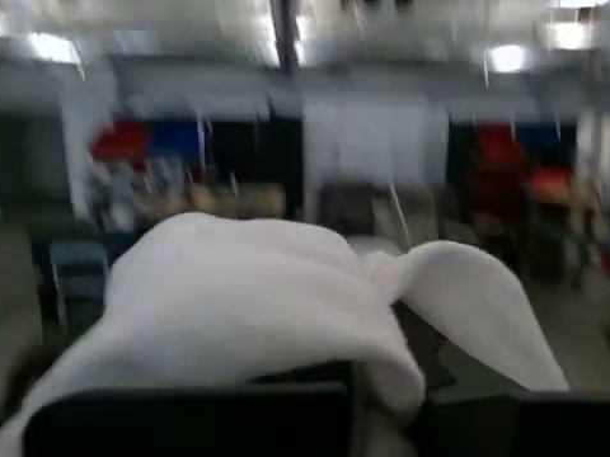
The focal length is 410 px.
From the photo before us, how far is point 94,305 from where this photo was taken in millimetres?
2454

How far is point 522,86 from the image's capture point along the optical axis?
405.1 cm

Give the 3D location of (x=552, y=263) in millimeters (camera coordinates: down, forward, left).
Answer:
(325, 3719, -2296)

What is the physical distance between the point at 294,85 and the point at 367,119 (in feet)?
2.697

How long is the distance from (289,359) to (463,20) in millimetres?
4550

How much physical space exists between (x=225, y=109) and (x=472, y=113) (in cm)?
250.2

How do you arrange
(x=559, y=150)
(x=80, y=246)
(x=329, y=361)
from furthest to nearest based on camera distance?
(x=559, y=150), (x=80, y=246), (x=329, y=361)

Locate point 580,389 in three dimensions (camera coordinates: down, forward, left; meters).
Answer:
(0.893, 2.210, -1.530)

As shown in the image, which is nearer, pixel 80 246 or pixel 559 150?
pixel 80 246

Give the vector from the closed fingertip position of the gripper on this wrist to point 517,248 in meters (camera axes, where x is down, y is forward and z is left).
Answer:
(0.165, 3.646, -1.973)

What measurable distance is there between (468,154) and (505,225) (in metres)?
0.752

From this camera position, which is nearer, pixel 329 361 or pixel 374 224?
pixel 329 361

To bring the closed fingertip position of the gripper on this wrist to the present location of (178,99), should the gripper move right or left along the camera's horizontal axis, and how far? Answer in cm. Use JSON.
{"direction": "left", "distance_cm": 129.9}

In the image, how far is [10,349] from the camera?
2.787 meters

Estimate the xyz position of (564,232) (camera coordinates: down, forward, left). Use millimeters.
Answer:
(38, 3433, -2231)

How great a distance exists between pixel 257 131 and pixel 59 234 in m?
2.222

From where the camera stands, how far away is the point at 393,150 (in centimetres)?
415.5

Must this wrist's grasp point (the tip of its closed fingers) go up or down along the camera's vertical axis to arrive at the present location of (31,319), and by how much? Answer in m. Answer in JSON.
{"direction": "down", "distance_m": 0.692}

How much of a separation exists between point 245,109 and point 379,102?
1355mm

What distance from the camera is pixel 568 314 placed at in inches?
126.36

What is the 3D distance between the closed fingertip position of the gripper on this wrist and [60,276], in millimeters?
2686

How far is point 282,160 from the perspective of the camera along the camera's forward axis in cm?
411.6

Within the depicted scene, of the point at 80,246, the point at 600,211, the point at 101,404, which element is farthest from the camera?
the point at 600,211

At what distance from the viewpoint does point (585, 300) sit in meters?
3.475

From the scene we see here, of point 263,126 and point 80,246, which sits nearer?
point 80,246

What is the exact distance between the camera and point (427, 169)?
13.626 feet

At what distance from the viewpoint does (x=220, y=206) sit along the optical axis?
8.551 ft
